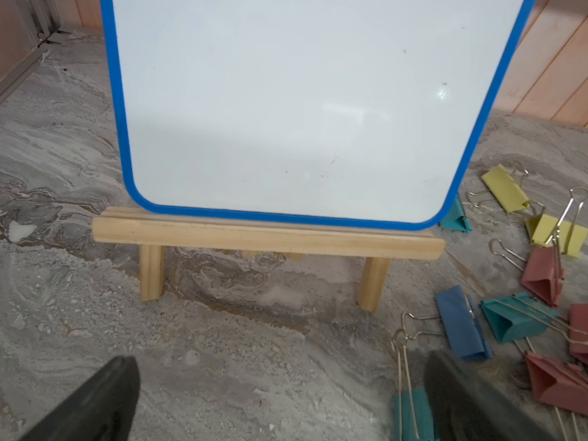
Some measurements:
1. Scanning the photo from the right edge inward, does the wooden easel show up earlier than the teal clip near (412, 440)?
no
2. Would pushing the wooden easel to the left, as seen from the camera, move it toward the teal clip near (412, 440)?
no
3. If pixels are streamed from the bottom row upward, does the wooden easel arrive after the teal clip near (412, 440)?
yes
